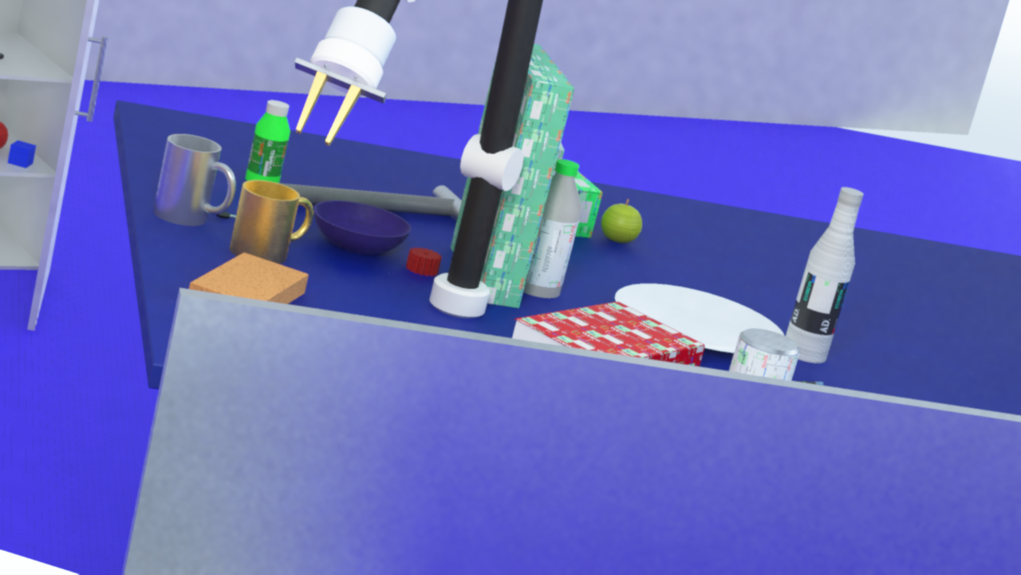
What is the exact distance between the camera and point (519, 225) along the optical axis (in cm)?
292.1

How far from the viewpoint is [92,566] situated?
143.33 inches

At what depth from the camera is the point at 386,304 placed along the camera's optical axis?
285.7cm

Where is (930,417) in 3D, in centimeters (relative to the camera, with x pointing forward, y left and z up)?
(250.5, -45.7, -14.1)

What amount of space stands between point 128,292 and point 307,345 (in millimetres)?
2549

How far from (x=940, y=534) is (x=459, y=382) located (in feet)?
1.93

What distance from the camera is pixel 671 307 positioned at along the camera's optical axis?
10.185ft

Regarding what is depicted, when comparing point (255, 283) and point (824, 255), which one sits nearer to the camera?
point (255, 283)

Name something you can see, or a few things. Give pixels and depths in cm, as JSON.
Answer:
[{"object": "mug", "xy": [268, 220], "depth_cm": 287.1}, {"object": "box", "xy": [254, 280], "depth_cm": 274.7}]

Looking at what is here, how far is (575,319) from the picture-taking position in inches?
112.71

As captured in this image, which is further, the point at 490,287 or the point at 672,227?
the point at 672,227

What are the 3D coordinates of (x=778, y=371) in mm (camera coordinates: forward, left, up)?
(2705, -315, -99)

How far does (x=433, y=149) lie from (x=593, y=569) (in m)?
3.99

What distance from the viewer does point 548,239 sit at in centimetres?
300.0

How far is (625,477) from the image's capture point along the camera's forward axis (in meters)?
2.46

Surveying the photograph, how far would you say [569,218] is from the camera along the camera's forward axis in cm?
299.6

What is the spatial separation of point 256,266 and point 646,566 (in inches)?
24.99

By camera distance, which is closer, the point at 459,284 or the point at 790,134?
the point at 459,284
